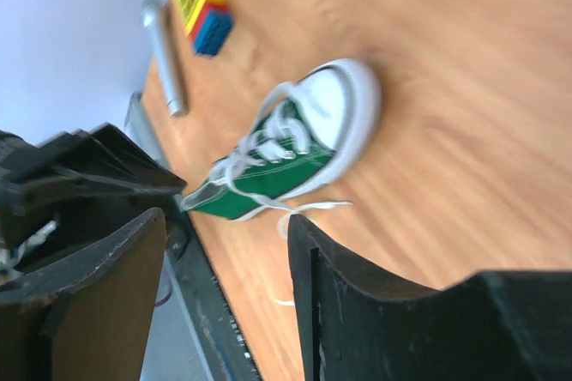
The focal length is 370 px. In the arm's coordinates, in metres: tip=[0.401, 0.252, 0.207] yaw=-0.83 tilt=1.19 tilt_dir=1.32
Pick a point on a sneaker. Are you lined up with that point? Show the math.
Sneaker: at (303, 144)
Where the gripper would land if lowered straight down: (452, 199)
Gap right in the picture ≈ -0.105 m
Gap up in the picture ≈ 0.046 m
Picture right, in the arm's axes = (cos(yaw), sin(yaw)) = (cos(-0.83), sin(-0.83)) = (0.675, -0.738)
Picture up, in the arm's axes = (-sin(yaw), cos(yaw)) = (0.738, 0.675)
Move = gap right × picture right + gap up × picture up = -0.105 × (0.675, -0.738) + 0.046 × (0.738, 0.675) = (-0.037, 0.109) m
Target = tip + move = (0.401, 0.252) + (-0.037, 0.109) = (0.364, 0.361) m
Distance to move = √((-0.037)² + 0.109²) = 0.115 m
Lined up (within 0.02 m)? 0.115 ≥ 0.02, so no
